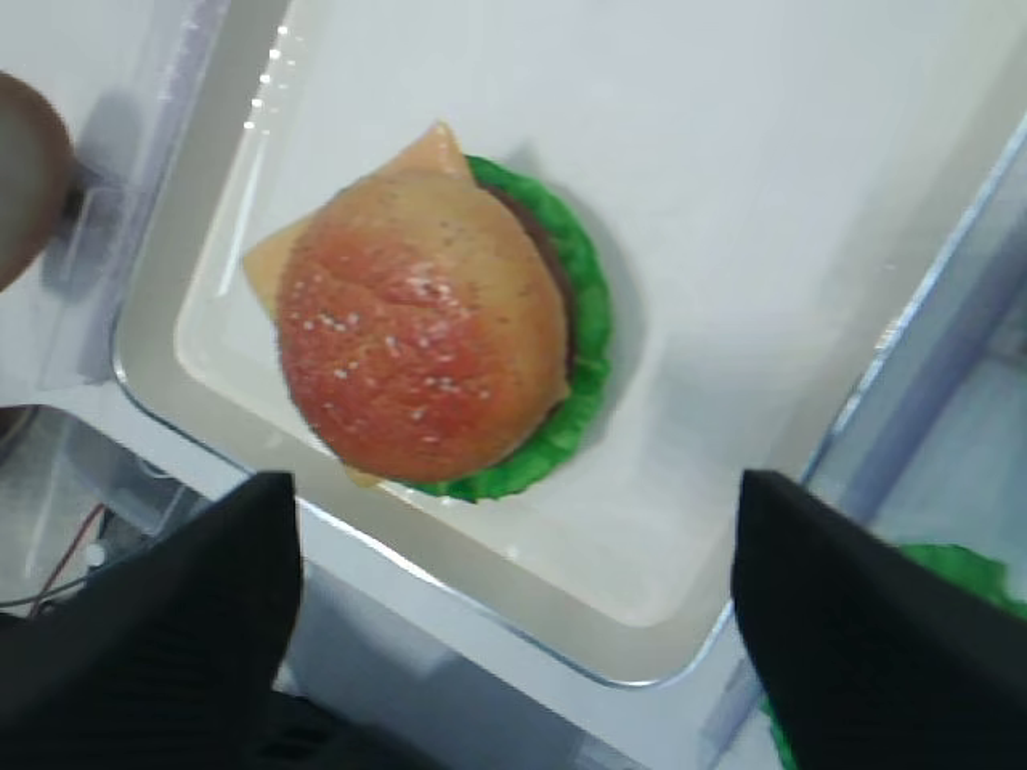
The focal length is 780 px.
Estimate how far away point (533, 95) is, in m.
0.28
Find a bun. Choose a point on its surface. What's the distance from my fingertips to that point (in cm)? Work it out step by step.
Where the fingertips would meet: at (515, 520), depth ≈ 12.2 cm
Bun: at (422, 313), depth ≈ 20.9 cm
Forward = object depth − fingertip depth = 20.9 − 12.2 = 8.7 cm
Right of the fingertips ≈ -2.5 cm
Down from the fingertips ≈ -3.7 cm
Distance = √(forward² + right² + down²) = √(8.7² + (-2.5)² + (-3.7)²) = 9.8 cm
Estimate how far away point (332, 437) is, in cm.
23.4
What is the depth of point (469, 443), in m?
0.22
